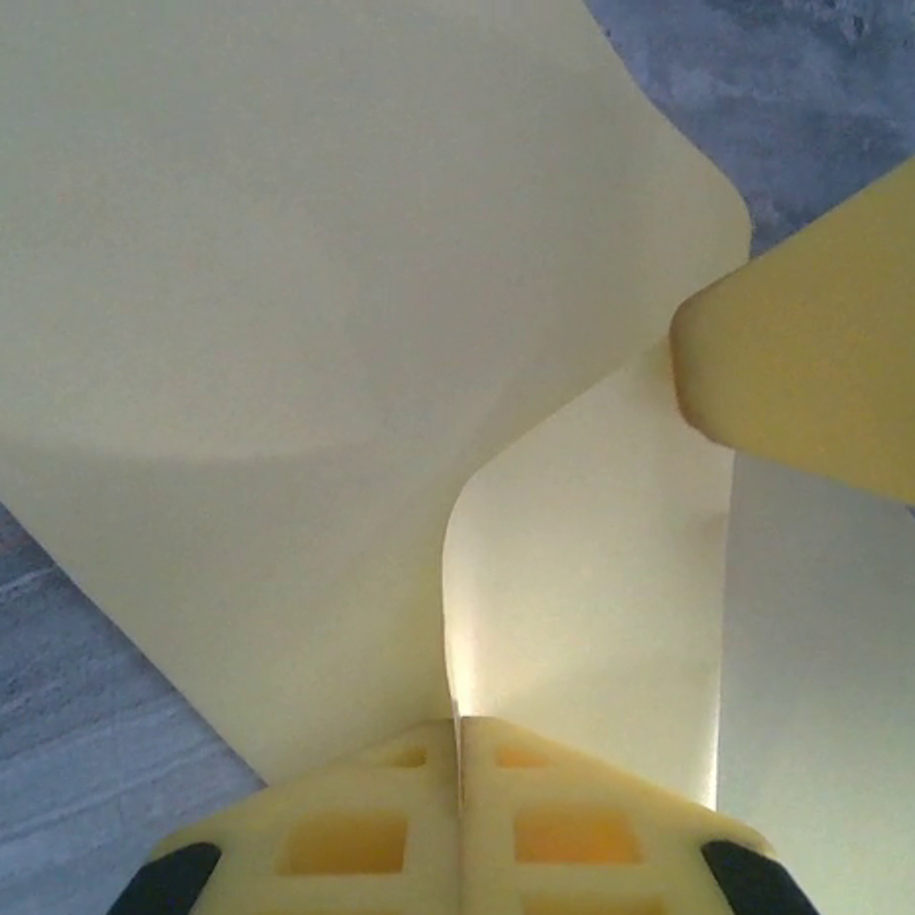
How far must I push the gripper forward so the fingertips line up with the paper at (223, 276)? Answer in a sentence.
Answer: Along the tool axis, the paper at (223, 276) sits beyond the tool tip by 1.9 centimetres.
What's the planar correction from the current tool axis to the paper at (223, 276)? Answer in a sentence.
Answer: The sideways and vertical offset from the gripper's axis to the paper at (223, 276) is 2.6 centimetres left and 5.4 centimetres up.
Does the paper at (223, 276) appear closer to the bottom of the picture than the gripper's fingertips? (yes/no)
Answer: No.
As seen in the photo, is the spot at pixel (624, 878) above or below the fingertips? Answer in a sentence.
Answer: The spot at pixel (624, 878) appears below the fingertips in the photo.
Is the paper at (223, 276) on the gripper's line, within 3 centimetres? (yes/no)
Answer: no
